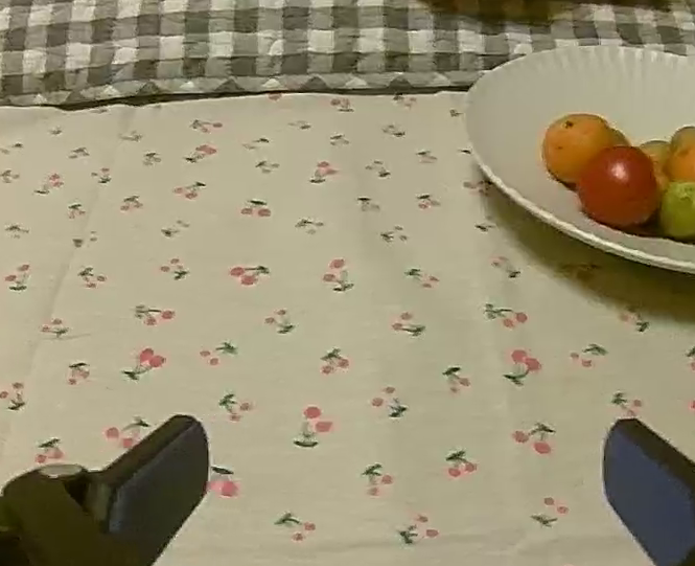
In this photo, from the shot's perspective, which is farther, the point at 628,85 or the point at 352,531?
the point at 628,85

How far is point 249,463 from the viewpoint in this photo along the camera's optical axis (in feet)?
0.904

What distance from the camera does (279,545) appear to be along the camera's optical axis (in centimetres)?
24.9

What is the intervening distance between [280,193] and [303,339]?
101 mm

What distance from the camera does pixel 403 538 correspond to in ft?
0.816

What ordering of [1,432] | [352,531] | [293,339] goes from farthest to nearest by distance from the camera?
[293,339] → [1,432] → [352,531]

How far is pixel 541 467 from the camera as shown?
26.9 centimetres

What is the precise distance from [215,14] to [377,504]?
1.087 ft

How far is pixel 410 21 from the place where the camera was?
46.7cm

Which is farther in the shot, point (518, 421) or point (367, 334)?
point (367, 334)

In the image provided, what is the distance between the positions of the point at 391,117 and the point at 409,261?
0.130 meters

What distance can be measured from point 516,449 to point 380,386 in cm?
5.8

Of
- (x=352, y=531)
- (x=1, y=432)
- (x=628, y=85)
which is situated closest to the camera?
(x=352, y=531)

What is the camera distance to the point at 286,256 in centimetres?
36.0

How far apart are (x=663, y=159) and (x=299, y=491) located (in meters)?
0.248

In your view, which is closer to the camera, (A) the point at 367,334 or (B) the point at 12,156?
(A) the point at 367,334

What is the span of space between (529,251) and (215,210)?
156mm

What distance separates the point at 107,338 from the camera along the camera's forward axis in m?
0.323

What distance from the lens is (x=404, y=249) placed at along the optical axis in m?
0.360

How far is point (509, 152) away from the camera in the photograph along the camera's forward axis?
1.237ft

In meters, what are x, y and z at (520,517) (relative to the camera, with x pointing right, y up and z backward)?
(0.058, -0.080, -0.253)

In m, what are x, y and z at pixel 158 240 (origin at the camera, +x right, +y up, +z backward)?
(-0.092, 0.020, -0.373)

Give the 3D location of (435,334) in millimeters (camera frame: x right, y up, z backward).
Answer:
(36, -21, -319)
